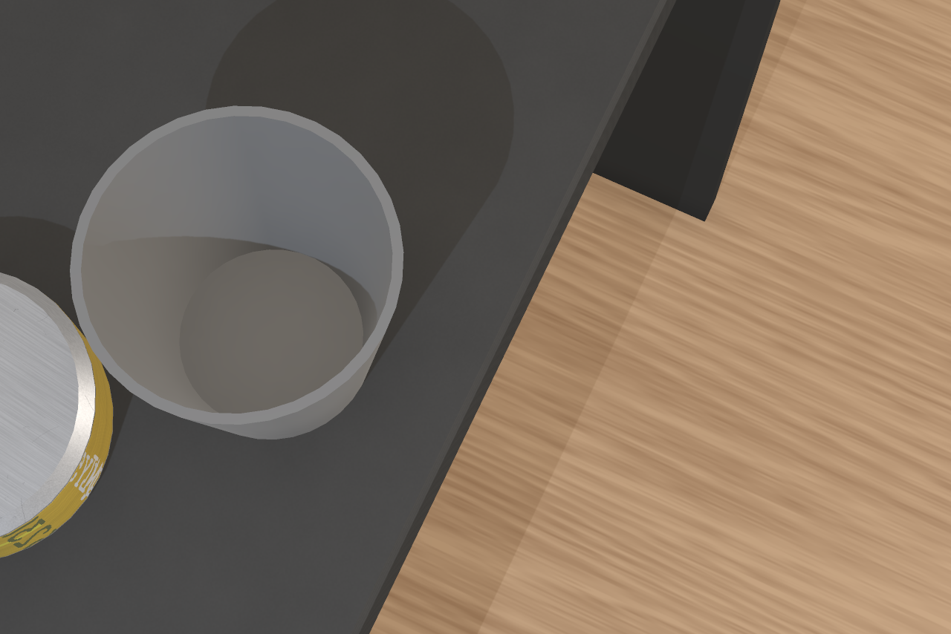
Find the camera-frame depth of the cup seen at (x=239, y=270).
Measured from the camera, the cup seen at (x=239, y=270) is 59.6 centimetres away.
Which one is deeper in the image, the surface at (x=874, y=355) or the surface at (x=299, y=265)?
Between the surface at (x=299, y=265) and the surface at (x=874, y=355), the object deeper in the scene is the surface at (x=874, y=355).
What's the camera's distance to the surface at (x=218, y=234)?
The surface at (x=218, y=234) sits 58.1 centimetres from the camera.
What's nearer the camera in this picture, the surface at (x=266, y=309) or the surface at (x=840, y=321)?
When the surface at (x=266, y=309) and the surface at (x=840, y=321) are compared by distance to the camera, the closer is the surface at (x=266, y=309).
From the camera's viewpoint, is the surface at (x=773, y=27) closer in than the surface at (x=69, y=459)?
no
